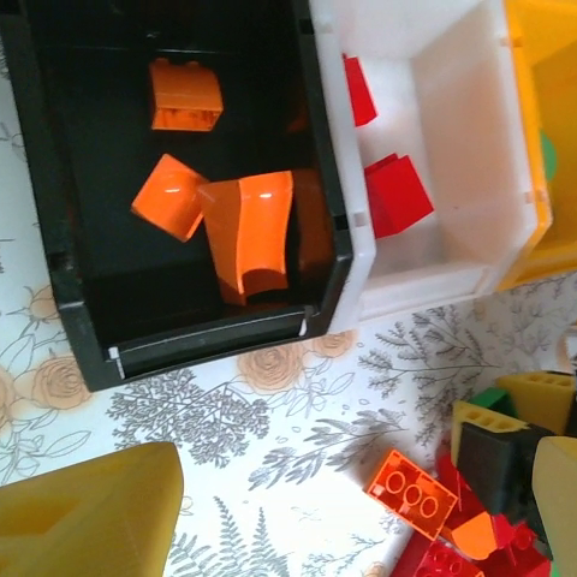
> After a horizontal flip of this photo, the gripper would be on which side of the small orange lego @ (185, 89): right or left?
Left
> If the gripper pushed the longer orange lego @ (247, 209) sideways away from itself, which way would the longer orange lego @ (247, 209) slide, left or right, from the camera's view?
Left
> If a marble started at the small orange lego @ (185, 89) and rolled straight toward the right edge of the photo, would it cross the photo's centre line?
Yes
